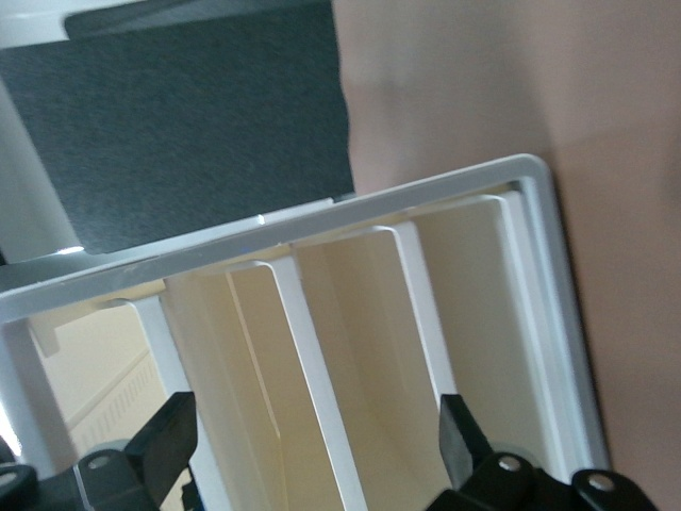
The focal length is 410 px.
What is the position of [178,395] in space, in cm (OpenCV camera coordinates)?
(-5.7, 4.7, 14.2)

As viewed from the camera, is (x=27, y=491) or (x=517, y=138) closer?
(x=27, y=491)

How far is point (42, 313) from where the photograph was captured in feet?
0.630

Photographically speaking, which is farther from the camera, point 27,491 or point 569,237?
point 569,237

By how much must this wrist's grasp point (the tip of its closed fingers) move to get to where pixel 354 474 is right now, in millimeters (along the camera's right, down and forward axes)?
(17, 59, 67)

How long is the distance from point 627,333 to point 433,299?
10.0 cm

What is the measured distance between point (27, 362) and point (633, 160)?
0.291 metres

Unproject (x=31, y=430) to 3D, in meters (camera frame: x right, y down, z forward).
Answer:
(-0.143, 0.078, 0.187)

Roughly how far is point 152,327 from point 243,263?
52 mm

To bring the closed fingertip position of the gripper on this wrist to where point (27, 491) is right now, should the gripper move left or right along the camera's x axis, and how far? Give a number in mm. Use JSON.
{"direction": "left", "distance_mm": 63}

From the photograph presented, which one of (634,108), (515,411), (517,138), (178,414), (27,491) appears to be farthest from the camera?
(515,411)

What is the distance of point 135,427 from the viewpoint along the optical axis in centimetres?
28.7

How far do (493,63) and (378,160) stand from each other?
27.6cm

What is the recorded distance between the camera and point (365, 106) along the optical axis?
520mm

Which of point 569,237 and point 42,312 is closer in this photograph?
point 42,312

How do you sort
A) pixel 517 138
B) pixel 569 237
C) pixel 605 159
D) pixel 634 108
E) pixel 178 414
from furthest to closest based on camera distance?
pixel 517 138, pixel 569 237, pixel 605 159, pixel 634 108, pixel 178 414

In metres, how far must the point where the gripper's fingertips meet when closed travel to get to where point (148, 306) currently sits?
0.097

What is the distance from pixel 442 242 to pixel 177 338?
171 millimetres

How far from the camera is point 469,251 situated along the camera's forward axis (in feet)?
0.912

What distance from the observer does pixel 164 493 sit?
0.398ft

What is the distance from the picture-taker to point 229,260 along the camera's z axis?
0.202 metres

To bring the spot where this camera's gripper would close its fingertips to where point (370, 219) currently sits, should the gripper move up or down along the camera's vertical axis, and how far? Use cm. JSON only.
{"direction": "up", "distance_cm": 8.3}

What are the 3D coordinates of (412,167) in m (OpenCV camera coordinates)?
(0.071, -0.096, 0.427)

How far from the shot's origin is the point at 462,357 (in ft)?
0.976

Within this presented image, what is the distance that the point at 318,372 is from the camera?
0.220m

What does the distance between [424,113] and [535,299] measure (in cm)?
20.3

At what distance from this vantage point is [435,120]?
352mm
